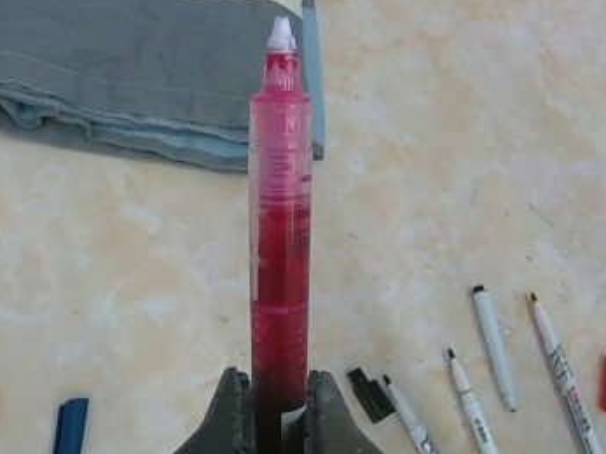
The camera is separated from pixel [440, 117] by 51.7 cm.
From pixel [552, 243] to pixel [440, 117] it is 12.2 cm.
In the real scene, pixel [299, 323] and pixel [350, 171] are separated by 36.6 cm, point to point.
